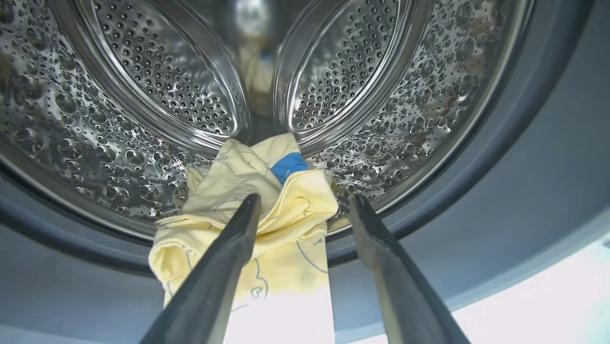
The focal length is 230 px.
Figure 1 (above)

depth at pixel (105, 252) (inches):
7.1
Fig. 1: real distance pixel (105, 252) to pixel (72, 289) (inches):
1.4
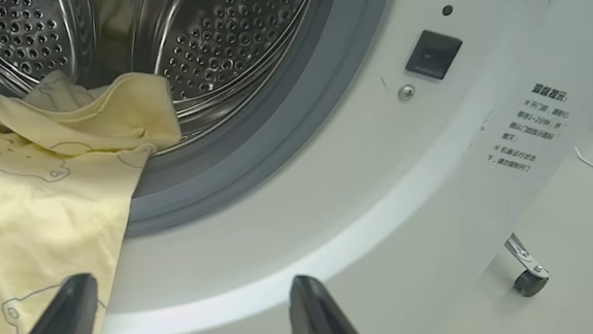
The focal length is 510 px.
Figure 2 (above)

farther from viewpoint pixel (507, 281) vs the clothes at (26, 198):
pixel (507, 281)
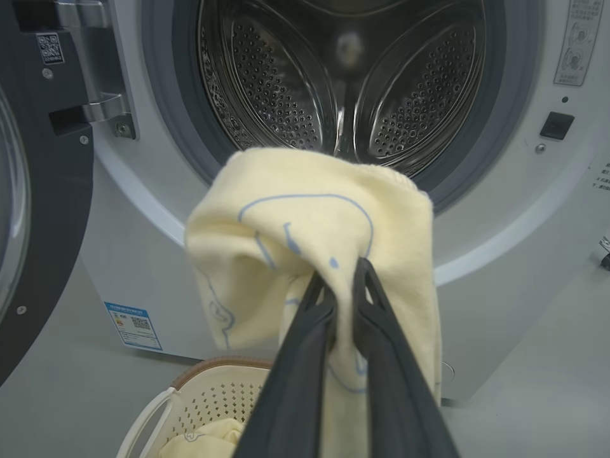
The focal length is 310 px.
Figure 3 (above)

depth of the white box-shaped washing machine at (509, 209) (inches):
11.6
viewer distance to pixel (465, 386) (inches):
18.4
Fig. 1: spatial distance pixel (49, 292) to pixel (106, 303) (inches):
1.4
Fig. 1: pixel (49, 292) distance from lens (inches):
5.4
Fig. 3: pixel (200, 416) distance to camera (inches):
16.0
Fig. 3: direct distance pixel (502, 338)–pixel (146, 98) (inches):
19.6
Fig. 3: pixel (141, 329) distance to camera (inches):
18.0
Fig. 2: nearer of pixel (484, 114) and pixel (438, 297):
pixel (484, 114)
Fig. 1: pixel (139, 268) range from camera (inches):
7.6
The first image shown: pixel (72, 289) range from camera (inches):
5.8
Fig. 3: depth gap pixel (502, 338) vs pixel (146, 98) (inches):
3.4
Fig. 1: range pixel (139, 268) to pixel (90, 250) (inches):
1.5
